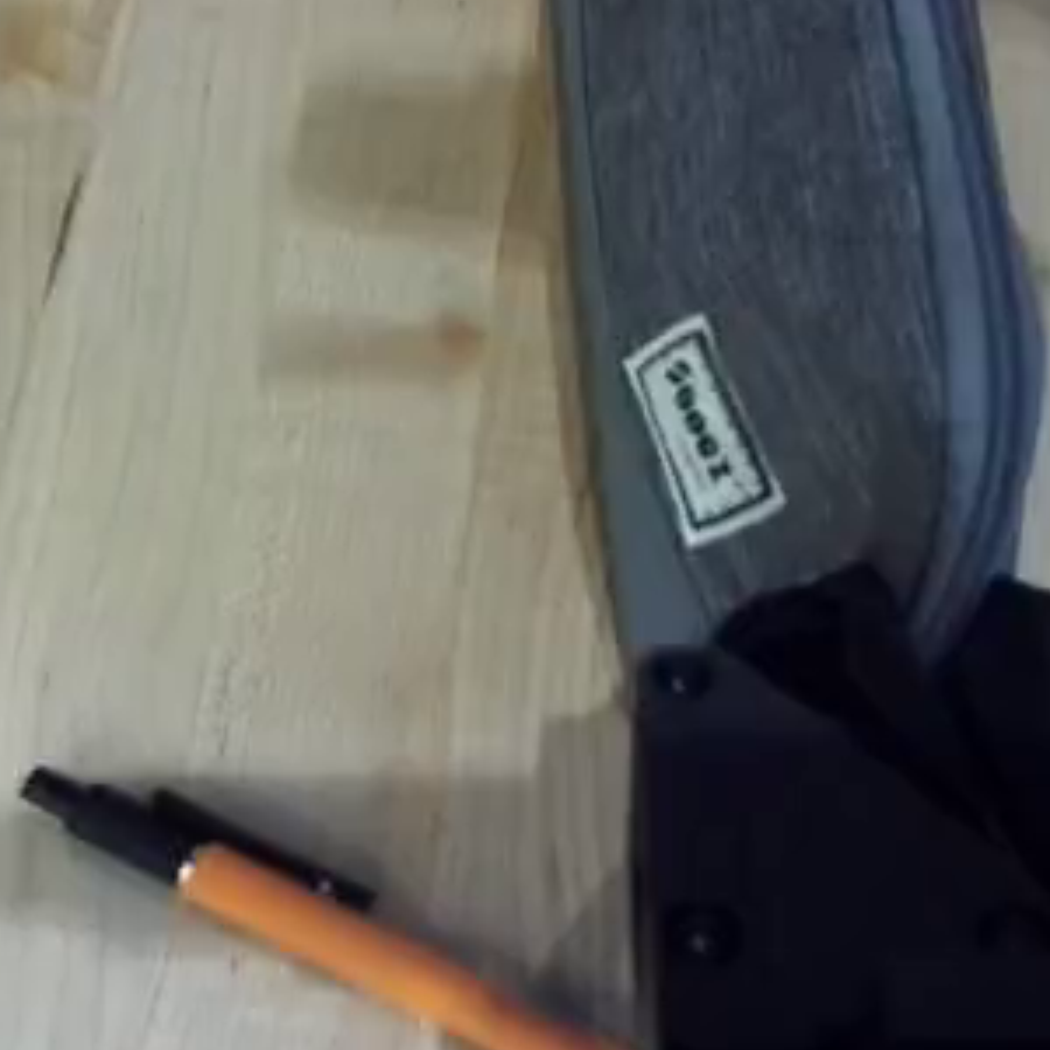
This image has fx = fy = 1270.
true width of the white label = 1.7 cm
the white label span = 3.8 cm
